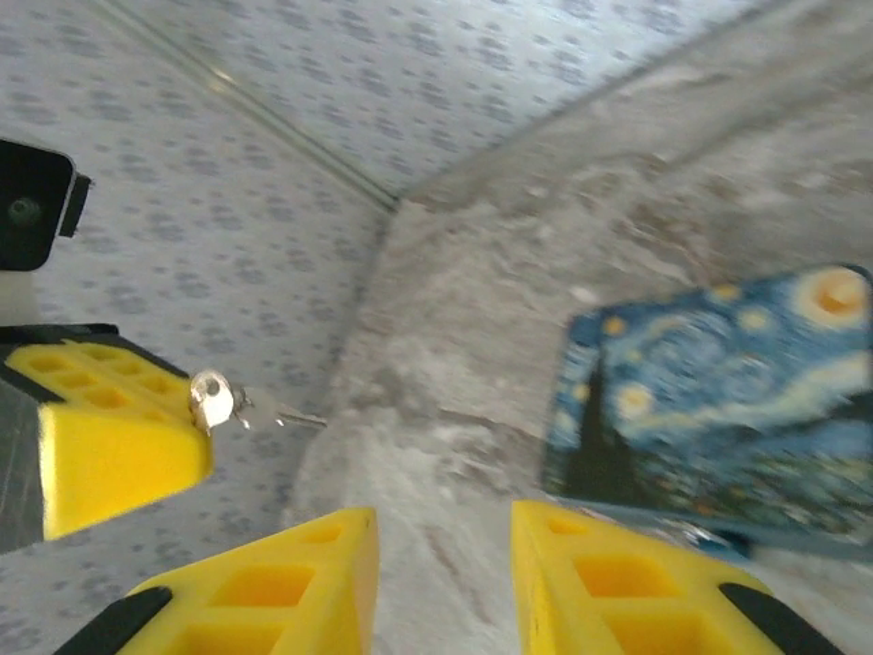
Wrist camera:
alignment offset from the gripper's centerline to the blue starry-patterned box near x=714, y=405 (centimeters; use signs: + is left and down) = [-14.1, 8.0]
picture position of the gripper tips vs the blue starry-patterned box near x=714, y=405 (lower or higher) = lower
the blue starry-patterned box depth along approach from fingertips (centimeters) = 15.8
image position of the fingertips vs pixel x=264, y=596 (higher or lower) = higher
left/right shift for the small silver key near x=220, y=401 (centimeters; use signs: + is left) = 6.0
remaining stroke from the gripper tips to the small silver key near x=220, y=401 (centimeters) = 5.3
